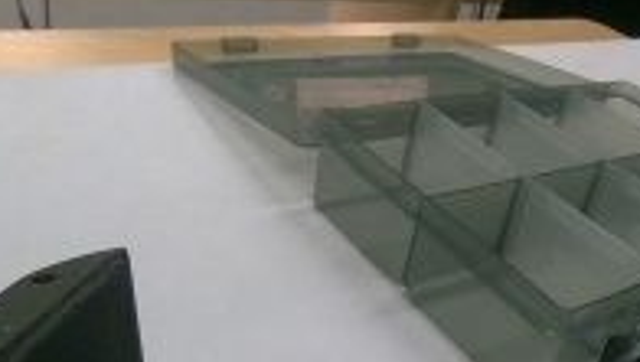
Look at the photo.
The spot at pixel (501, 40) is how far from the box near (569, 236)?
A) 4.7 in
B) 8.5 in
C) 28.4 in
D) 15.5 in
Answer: D
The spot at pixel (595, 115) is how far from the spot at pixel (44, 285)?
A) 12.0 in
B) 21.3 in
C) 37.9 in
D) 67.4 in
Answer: A
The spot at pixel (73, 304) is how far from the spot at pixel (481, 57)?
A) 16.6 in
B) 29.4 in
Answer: A
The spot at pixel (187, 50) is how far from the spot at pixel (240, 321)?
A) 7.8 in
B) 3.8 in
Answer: A
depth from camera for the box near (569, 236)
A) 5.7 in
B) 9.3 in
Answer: B
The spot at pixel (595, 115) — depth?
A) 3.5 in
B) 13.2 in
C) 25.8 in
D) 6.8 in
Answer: B
